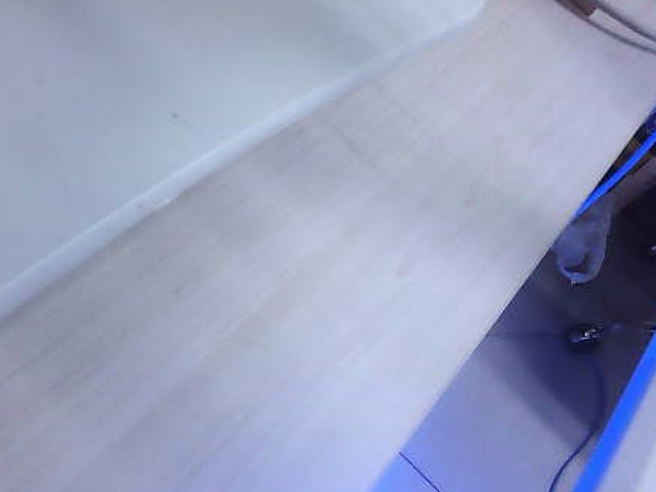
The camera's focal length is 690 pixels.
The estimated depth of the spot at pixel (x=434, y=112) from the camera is 45 cm.
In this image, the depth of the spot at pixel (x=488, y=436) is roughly 120 cm.
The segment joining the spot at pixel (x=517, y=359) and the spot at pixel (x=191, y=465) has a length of 112 cm.
